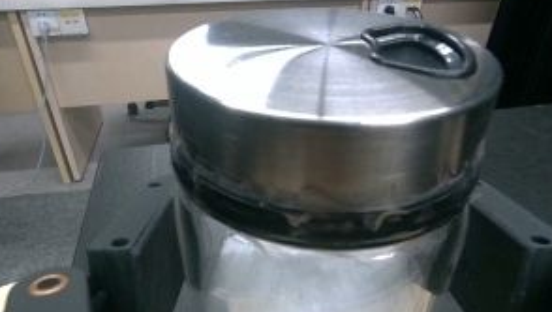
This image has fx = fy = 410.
Using depth, how far is the spot at column 87, row 128 from the spot at column 342, row 228? A rough figure will do. -> 1.88 m
Can you tell how far the spot at column 342, row 228 is from the camera? A rough figure will do. -> 0.06 m
When you look at this picture and think about how far things are from the camera, which would you say is nearer, the spot at column 547, row 256 or the spot at column 61, row 181? -> the spot at column 547, row 256
